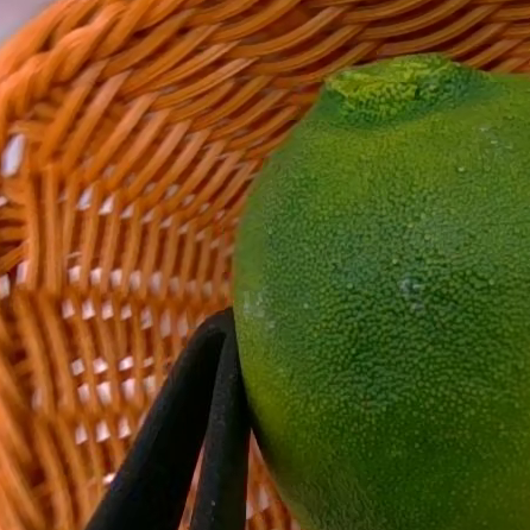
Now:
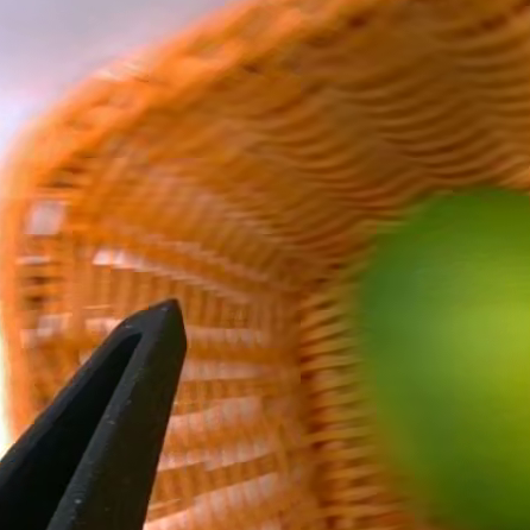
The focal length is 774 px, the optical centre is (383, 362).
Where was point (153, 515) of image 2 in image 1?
hidden
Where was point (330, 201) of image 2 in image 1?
hidden
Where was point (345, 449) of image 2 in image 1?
hidden
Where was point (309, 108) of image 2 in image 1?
[305, 32]
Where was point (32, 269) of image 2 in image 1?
[2, 210]
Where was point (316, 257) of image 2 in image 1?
hidden
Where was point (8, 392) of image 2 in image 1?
out of view
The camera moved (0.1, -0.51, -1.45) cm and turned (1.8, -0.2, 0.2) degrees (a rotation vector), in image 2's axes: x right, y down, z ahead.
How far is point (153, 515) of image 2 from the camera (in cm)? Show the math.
In image 1: hidden, so can't triangulate
Depth by eye ≈ 19.3 cm
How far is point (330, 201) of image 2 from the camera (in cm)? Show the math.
In image 1: hidden, so can't triangulate
Depth by eye ≈ 21.0 cm
